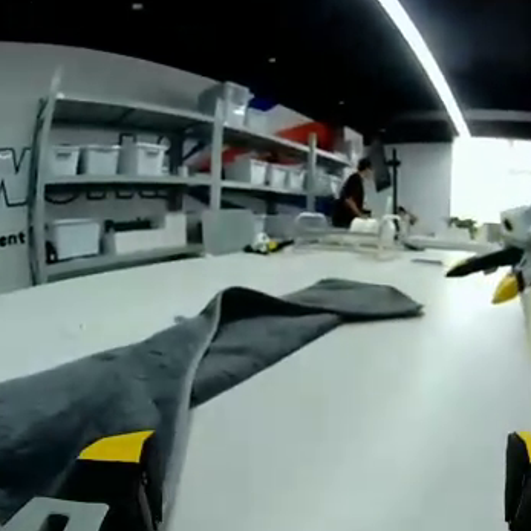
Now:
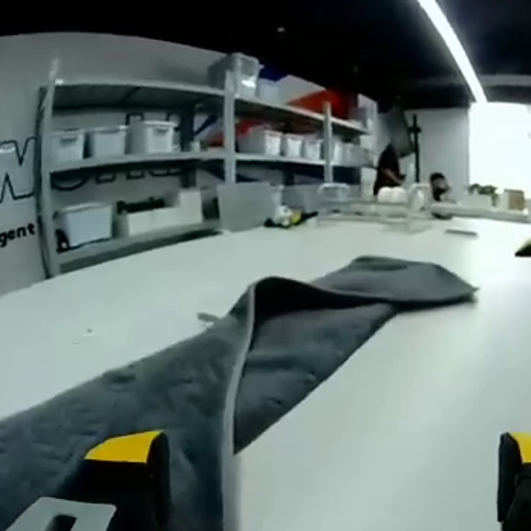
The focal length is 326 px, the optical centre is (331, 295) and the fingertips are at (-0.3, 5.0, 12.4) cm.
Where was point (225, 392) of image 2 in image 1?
[188, 366]
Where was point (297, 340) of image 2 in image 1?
[253, 335]
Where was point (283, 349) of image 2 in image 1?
[240, 341]
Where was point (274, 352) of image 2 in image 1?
[233, 343]
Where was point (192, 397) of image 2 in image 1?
[161, 365]
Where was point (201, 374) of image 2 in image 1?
[170, 350]
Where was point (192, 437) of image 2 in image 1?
[157, 392]
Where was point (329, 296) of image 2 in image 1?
[285, 304]
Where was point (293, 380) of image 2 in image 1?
[243, 362]
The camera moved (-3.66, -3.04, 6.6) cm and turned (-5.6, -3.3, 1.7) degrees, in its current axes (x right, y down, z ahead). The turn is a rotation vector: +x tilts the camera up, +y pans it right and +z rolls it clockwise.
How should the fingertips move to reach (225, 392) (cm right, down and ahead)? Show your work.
Match in image 1: (188, 366)
Lens distortion: large, but it has little effect on this depth
Without the rotation = (188, 366) rotated by (5.6, 3.3, -1.7) degrees = (214, 336)
Disparity in y = 336 - 392 = -56 px
Pixels from centre = 336 - 295 = 41 px
Depth = (focal length × move down - pixels from centre × move ahead) / disparity = (326 × (-3.04) - 41 × 6.6) / (-56) = (-991.04 - 270.6) / (-56) = -1261.64 / (-56) = 22.5 cm
Right of the camera ≈ -7.8 cm
Down from the camera ≈ 7.2 cm
Offset = (right, down, depth) - fingertips = (-7.8, 7.2, 22.5) - (-0.3, 5.0, 12.4) = (-7.5, 2.2, 10.1) cm
Would closing now pinch that exact spot? no
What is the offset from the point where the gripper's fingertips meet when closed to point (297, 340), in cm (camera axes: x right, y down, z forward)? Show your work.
Match in image 1: (253, 335)
Lens distortion: small
Without the rotation = (253, 335) rotated by (5.6, 3.3, -1.7) degrees = (274, 305)
Disparity in y = 305 - 340 = -35 px
Pixels from centre = 305 - 295 = 10 px
Depth = (focal length × move down - pixels from centre × move ahead) / disparity = (326 × (-3.04) - 10 × 6.6) / (-35) = (-991.04 - 66) / (-35) = -1057.04 / (-35) = 30.2 cm
Right of the camera = (x - centre x) × depth / focal length = (297 - 331) × 30.2 / 326 = -3.1 cm
Down from the camera = (y - centre y) × depth / focal length = (340 - 295) × 30.2 / 326 = 4.2 cm
Offset = (right, down, depth) - fingertips = (-3.1, 4.2, 30.2) - (-0.3, 5.0, 12.4) = (-2.8, -0.8, 17.8) cm
Would closing now pinch that exact spot? no
